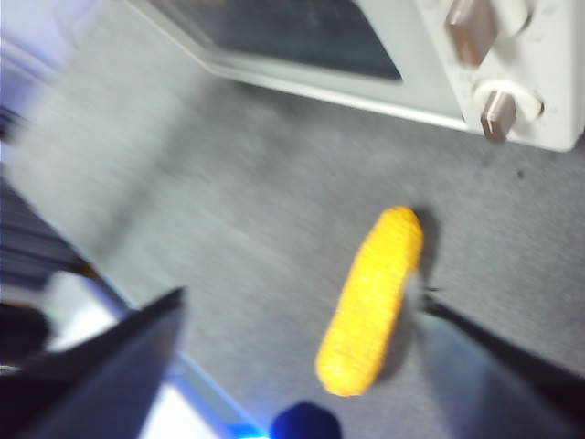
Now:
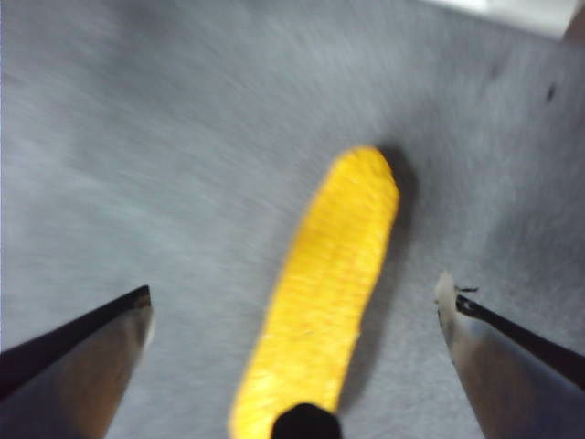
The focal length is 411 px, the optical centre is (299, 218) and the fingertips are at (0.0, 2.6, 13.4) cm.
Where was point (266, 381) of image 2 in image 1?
[337, 335]
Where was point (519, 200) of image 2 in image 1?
[502, 239]
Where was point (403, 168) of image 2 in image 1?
[429, 221]
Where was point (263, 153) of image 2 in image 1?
[345, 215]
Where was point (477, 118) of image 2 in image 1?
[475, 190]
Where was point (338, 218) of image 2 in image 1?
[382, 242]
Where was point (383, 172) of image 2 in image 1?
[411, 219]
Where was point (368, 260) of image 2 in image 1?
[399, 267]
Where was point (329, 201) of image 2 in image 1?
[377, 234]
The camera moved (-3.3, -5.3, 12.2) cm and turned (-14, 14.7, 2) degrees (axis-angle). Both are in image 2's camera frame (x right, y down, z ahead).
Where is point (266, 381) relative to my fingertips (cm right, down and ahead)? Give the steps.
In image 1: (337, 335)
Lens distortion: small
Without the rotation = (337, 335) rotated by (14, -14.7, -2) degrees = (233, 232)
Parallax in y = 232 - 381 = -149 px
Pixels from centre = 232 - 218 = 14 px
Depth = (focal length · move down - pixels from centre · move ahead) / parallax = (411 · (-5.3) - 14 · 12.2) / (-149) = (-2178.3 - 170.8) / (-149) = -2349.1 / (-149) = 15.8 cm
Right of the camera = (x - centre x) · depth / focal length = (266 - 299) · 15.8 / 411 = -1.3 cm
Down from the camera = (y - centre y) · depth / focal length = (381 - 218) · 15.8 / 411 = 6.3 cm
From the fingertips = (right, down, depth) - fingertips = (-1.3, 6.3, 15.8) - (0.0, 2.6, 13.4) = (-1.3, 3.7, 2.4) cm
Between the fingers? no
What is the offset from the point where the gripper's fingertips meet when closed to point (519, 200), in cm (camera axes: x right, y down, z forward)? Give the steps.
In image 1: (502, 239)
Lens distortion: small
Without the rotation = (502, 239) rotated by (14, -14.7, -2) degrees = (384, 135)
Parallax in x = 384 - 519 = -135 px
Pixels from centre = 384 - 299 = 85 px
Depth = (focal length · move right - pixels from centre · move ahead) / parallax = (411 · (-3.3) - 85 · 12.2) / (-135) = (-1356.3 - 1037) / (-135) = -2393.3 / (-135) = 17.7 cm
Right of the camera = (x - centre x) · depth / focal length = (519 - 299) · 17.7 / 411 = 9.5 cm
Down from the camera = (y - centre y) · depth / focal length = (200 - 218) · 17.7 / 411 = -0.8 cm
From the fingertips = (right, down, depth) - fingertips = (9.5, -0.8, 17.7) - (0.0, 2.6, 13.4) = (9.5, -3.4, 4.3) cm
Between the fingers? no
